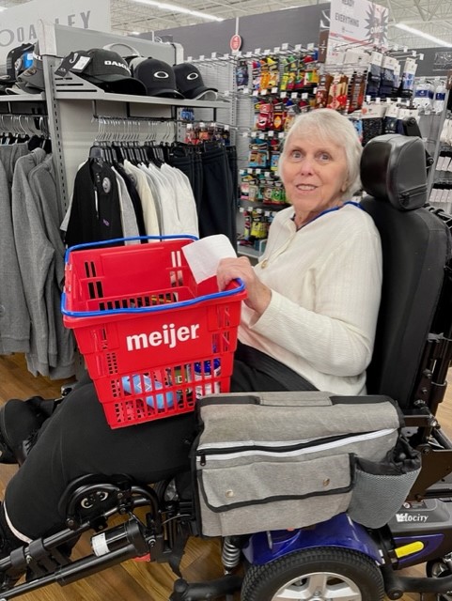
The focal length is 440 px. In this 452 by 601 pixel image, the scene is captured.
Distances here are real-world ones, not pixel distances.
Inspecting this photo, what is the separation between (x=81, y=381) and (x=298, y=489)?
78 cm

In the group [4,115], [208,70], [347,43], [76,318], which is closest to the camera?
[76,318]

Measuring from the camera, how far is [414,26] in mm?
17828

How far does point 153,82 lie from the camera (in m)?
2.21

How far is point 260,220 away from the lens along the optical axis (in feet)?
15.6

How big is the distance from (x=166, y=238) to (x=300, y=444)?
0.75 metres

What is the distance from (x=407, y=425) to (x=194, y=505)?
57 centimetres

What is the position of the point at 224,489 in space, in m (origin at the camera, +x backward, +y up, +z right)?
(-0.96, -0.41, 0.00)

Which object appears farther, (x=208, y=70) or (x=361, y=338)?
(x=208, y=70)

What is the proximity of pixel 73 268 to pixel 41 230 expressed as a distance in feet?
3.21

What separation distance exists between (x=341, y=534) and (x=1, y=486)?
4.83 ft

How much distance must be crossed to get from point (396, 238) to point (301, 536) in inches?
33.2

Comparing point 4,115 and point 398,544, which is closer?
point 398,544

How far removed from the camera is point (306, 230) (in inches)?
53.6

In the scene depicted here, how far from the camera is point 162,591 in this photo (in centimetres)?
149

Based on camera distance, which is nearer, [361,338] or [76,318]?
[76,318]

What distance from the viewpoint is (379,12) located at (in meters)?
4.55

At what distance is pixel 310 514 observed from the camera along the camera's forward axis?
3.36 ft

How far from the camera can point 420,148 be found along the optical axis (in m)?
1.15

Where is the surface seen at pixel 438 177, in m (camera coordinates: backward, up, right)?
(-5.11, 1.43, 2.47)

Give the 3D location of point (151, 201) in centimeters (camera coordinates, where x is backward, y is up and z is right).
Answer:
(-207, 47, -35)

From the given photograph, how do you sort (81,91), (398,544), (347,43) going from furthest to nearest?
(347,43) > (81,91) > (398,544)

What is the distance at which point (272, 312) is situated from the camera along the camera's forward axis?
1141mm
